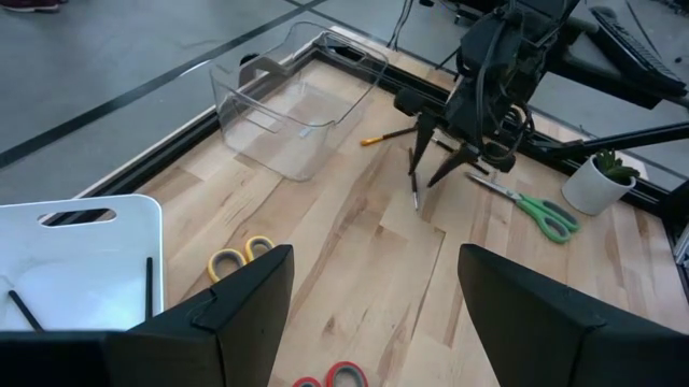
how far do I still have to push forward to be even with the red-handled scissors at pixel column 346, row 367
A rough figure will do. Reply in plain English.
Close to 160 millimeters.
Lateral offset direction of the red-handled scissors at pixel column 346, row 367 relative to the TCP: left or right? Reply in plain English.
The red-handled scissors at pixel column 346, row 367? left.
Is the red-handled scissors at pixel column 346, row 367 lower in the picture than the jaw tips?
Yes.
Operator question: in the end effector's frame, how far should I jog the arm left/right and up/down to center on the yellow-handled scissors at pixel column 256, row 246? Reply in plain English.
Shift 114 millimeters to the left and 133 millimeters down.
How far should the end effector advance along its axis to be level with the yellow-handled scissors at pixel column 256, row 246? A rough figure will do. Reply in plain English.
Approximately 256 millimeters.
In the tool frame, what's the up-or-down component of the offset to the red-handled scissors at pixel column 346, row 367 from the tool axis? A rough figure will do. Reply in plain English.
That's 211 millimeters down, gripper frame.
